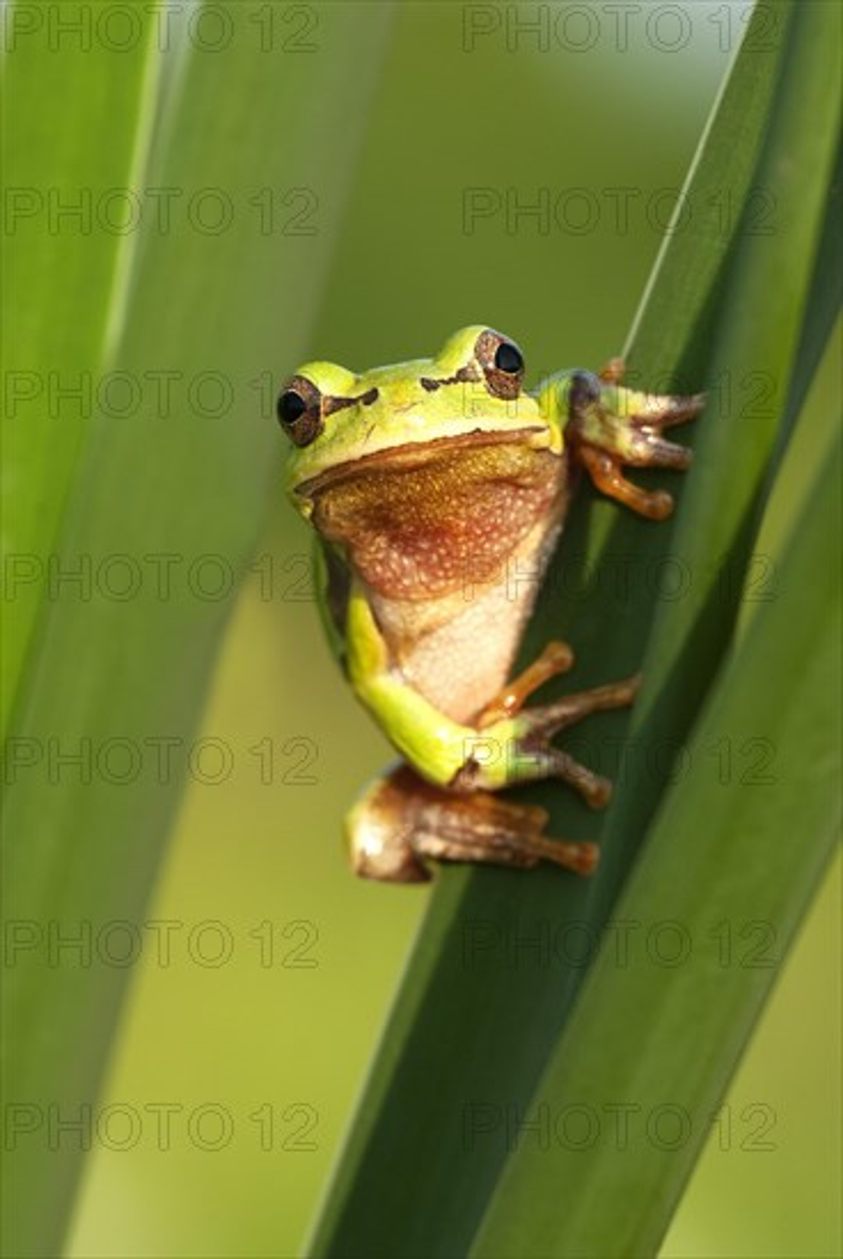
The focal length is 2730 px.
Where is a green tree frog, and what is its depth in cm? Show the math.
Pixel: (452, 587)
Edge pixels: (452, 857), (466, 330)
Size in pixels = sqrt((466 - 452)**2 + (857 - 330)**2) = 527 px
Real size ~ 3.6 cm
Distance = focal length * real size / size in pixels = 2730 * 3.6 / 527 = 18.6 cm
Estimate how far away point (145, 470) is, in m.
0.130
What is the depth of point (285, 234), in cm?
12.9
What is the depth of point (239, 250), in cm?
12.9
